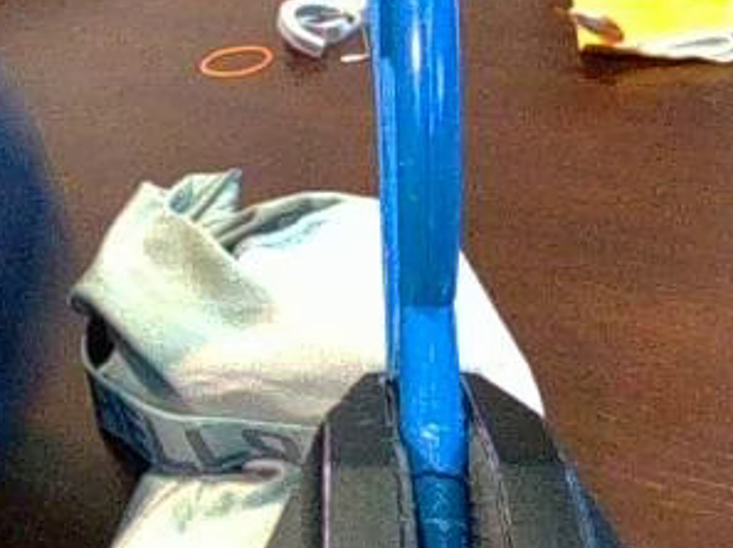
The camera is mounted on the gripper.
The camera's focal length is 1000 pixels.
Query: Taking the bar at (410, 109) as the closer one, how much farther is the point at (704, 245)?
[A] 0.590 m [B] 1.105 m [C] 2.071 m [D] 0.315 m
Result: D
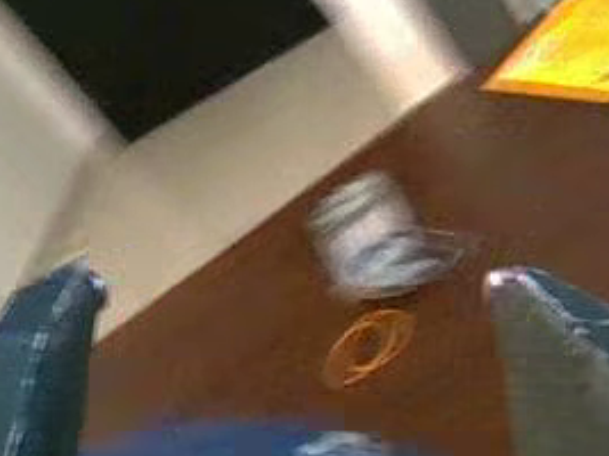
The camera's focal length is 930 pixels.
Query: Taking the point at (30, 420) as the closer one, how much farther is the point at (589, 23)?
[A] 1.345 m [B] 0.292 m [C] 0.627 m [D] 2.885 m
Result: C
